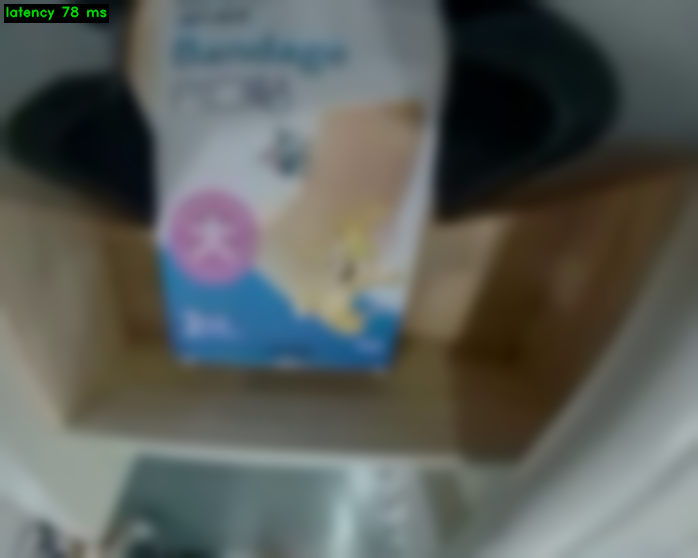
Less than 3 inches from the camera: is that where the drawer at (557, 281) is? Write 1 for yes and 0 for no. 0
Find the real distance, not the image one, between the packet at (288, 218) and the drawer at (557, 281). roughly 6.2 inches
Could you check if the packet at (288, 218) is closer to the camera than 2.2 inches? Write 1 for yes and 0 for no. 0
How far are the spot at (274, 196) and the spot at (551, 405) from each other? roughly 6.7 inches
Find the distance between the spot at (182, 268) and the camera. roughly 3.7 inches
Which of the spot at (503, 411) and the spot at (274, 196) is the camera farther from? the spot at (503, 411)
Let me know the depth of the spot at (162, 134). roughly 3.3 inches
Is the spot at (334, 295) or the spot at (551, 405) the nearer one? the spot at (334, 295)
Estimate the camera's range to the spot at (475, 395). roughly 5.8 inches
